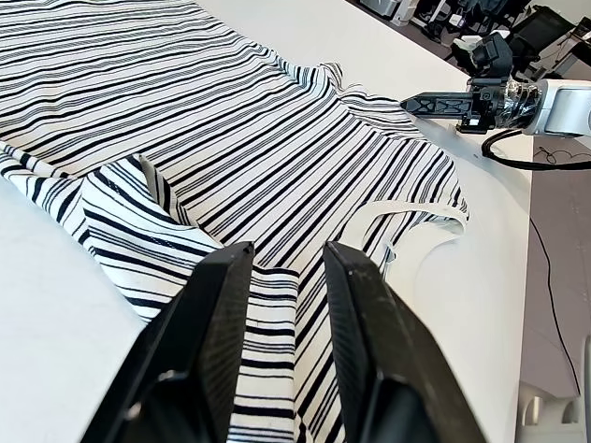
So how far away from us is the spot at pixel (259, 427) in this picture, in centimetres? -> 11.6 cm
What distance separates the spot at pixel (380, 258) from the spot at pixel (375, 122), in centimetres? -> 19.3 cm
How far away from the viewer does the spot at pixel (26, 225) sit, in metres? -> 0.146 m
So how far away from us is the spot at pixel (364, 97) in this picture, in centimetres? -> 36.0 cm
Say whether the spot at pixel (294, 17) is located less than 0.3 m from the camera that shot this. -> no
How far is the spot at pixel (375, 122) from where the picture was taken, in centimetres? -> 33.2 cm
